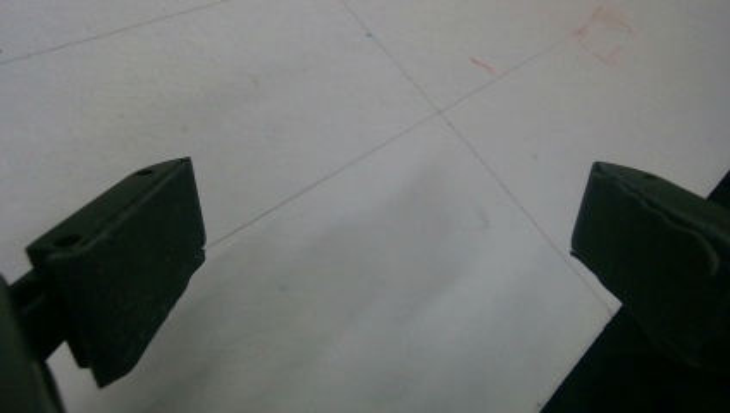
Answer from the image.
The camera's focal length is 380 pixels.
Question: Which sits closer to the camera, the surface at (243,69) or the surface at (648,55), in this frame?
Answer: The nearer one is the surface at (243,69).

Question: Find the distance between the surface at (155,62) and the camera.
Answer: Its depth is about 140 mm.

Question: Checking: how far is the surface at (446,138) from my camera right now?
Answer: 160 mm, roughly.

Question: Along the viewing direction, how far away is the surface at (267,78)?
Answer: Maybe 150 mm.

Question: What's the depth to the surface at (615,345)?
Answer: Close to 141 mm.

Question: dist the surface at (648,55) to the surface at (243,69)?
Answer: The distance is about 233 mm.

